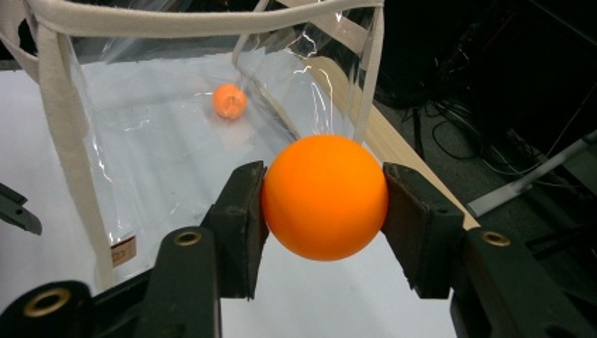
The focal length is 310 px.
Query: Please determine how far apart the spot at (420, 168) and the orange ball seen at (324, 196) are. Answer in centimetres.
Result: ~43.6 centimetres.
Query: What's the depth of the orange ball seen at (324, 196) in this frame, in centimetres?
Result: ~7.4 centimetres.
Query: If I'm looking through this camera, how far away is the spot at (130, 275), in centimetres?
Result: ~25.1 centimetres.
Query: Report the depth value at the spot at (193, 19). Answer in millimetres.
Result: ~127 millimetres.
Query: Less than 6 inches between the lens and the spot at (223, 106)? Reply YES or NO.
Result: NO.
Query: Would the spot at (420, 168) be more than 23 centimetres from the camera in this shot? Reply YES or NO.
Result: YES.
